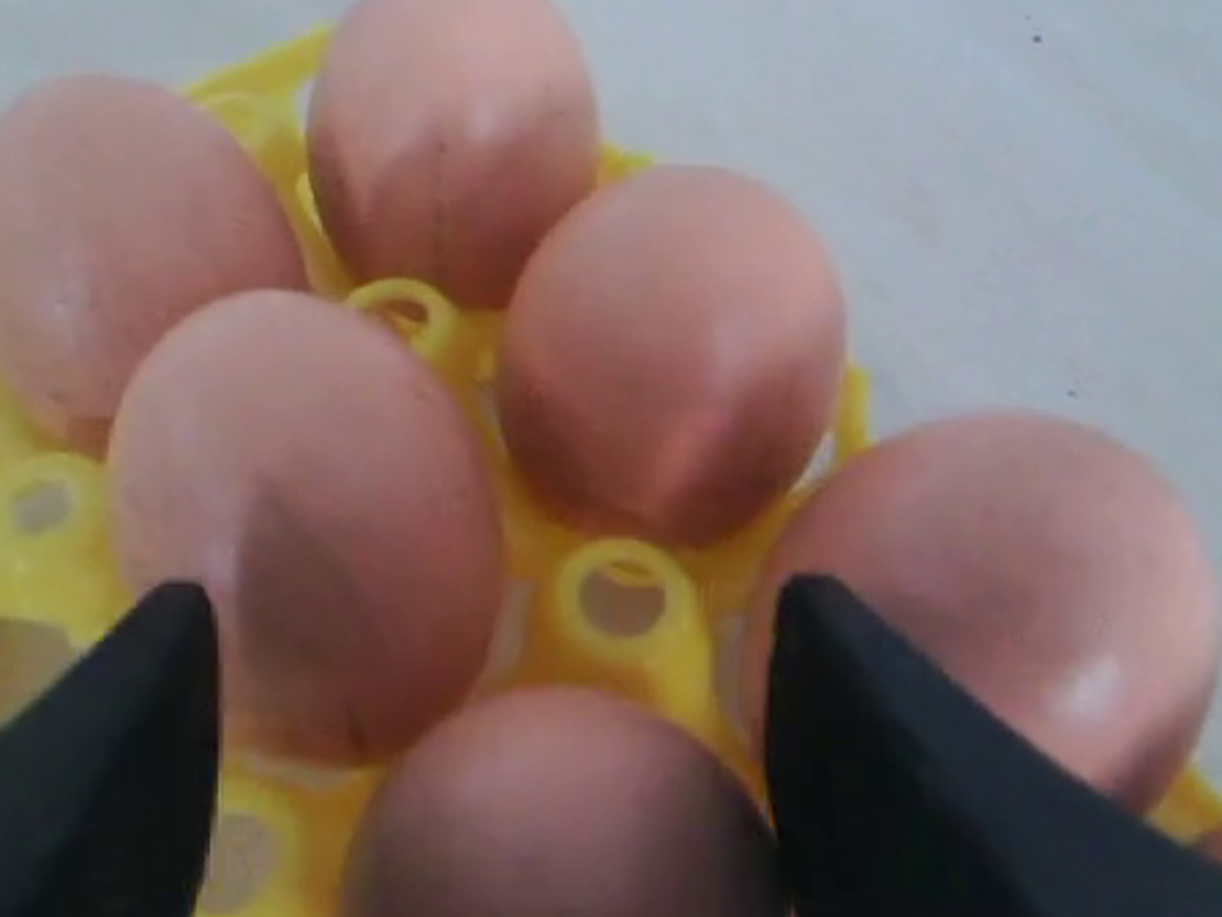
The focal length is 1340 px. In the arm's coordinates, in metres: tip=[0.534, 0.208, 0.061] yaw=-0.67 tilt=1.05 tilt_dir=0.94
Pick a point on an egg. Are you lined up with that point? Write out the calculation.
Egg: pixel (563, 861)
Where the gripper would land if lowered vertically: (497, 677)
Offset right in the picture ≈ 0.005 m
Offset up in the picture ≈ -0.018 m
Picture right, in the arm's axes = (cos(yaw), sin(yaw)) = (cos(-0.67), sin(-0.67)) = (0.784, -0.621)
Picture up, in the arm's axes = (-sin(yaw), cos(yaw)) = (0.621, 0.784)
Move = offset right * picture right + offset up * picture up = 0.005 * (0.784, -0.621) + (-0.018) * (0.621, 0.784) = (-0.007, -0.017) m
Target = tip + move = (0.534, 0.208) + (-0.007, -0.017) = (0.527, 0.191) m
Length of the move = sqrt((-0.007)^2 + (-0.017)^2) = 0.018 m
Lined up (within 0.02 m)? 0.018 < 0.02, so yes
